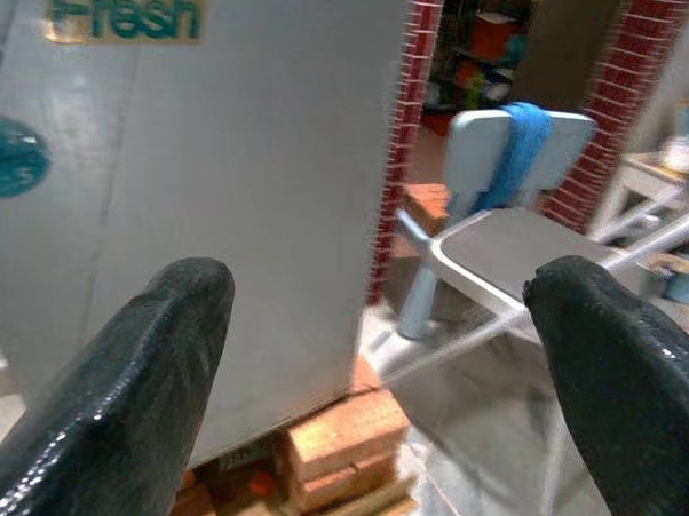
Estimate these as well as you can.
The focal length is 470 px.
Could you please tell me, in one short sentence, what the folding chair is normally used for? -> It is normally used for sitting on.
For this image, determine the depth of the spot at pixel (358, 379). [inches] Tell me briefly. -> 35 in.
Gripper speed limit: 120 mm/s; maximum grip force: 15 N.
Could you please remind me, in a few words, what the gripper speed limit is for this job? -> It is 120 mm/s.
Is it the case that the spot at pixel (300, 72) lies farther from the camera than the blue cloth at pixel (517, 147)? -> no
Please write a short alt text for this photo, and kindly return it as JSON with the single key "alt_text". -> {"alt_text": "A large grey panel raised on bricks, beside a chair and a doorway edged with small red tiles, seen between two dark gripper fingers."}
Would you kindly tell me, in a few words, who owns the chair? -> Sorry, the photo can't show that.
